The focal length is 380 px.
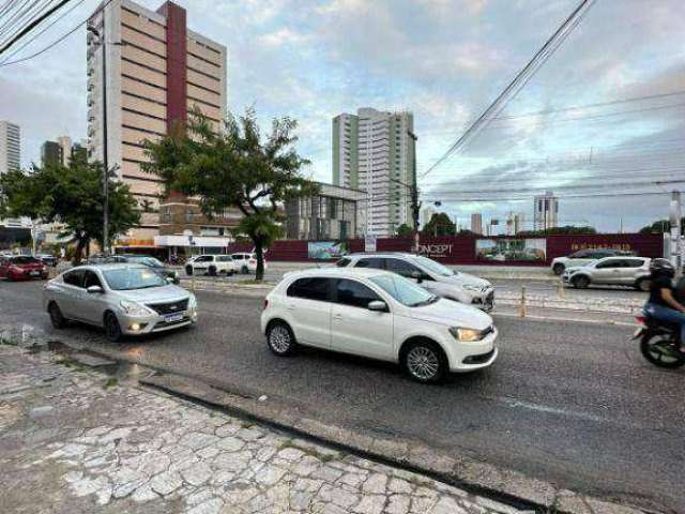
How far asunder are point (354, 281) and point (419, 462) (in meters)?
2.85

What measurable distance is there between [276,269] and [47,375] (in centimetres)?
3000

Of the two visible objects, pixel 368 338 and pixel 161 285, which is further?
pixel 161 285

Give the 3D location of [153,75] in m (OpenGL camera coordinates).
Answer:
(-39.23, 37.67, -78.06)

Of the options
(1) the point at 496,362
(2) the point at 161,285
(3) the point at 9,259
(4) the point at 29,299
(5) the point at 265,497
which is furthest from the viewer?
(3) the point at 9,259

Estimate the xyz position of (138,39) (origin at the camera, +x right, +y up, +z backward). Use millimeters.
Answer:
(-40918, 43710, -75438)

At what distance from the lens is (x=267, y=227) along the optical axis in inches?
742

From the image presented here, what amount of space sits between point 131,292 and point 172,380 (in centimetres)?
340

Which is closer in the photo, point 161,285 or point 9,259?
point 161,285

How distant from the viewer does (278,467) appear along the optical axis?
3084 mm

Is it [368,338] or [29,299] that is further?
[29,299]

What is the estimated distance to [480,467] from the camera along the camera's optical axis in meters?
3.12

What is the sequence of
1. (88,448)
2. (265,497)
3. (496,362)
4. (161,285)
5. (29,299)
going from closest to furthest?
(265,497) < (88,448) < (496,362) < (161,285) < (29,299)

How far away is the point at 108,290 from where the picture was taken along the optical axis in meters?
7.82

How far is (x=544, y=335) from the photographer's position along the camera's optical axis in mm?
7590

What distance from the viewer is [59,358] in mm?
6457

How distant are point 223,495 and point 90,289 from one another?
678 cm

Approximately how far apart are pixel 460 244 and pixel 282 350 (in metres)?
27.8

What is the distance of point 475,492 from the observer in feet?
9.28

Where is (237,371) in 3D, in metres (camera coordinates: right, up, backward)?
(-1.61, -1.74, -5.74)

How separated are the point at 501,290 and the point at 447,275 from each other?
770cm

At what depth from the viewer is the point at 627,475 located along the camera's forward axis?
3.01 meters

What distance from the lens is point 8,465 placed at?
3143 millimetres
